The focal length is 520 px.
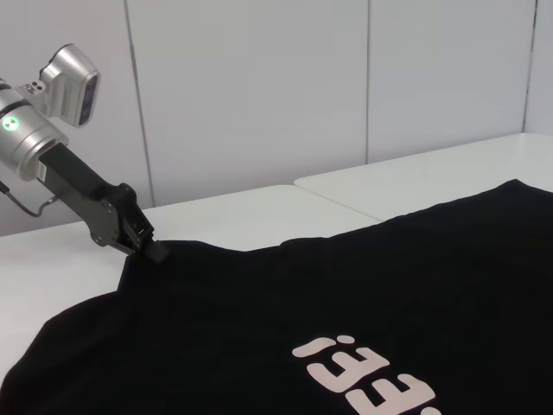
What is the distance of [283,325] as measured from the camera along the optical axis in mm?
421

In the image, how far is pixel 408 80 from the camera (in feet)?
3.044

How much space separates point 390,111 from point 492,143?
239mm

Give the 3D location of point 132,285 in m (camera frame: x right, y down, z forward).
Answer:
(-0.140, 0.072, 0.492)

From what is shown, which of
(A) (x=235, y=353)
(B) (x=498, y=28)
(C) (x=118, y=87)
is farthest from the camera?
(B) (x=498, y=28)

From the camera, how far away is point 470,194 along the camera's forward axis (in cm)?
73.4

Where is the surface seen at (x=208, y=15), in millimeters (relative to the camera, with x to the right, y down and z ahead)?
(-105, -277, 755)

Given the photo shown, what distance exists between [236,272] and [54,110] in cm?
28.2

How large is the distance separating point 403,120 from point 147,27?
0.473m

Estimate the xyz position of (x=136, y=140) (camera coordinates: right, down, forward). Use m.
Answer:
(-0.211, -0.099, 0.764)

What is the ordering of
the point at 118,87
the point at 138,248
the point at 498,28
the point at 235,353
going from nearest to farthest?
the point at 235,353
the point at 138,248
the point at 118,87
the point at 498,28

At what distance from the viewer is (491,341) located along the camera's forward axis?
1.289ft

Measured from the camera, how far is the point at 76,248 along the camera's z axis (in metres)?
0.617

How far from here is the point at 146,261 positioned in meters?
0.540

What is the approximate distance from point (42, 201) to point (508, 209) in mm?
618

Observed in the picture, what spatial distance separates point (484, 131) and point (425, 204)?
42.0 cm

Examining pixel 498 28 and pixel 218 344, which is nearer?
pixel 218 344

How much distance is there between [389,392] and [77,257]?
39.4 centimetres

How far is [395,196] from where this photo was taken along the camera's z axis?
0.743 meters

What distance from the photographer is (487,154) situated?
3.134 feet

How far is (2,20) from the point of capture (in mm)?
656

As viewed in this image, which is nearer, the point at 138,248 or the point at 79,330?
the point at 79,330

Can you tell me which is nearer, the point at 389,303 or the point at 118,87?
the point at 389,303
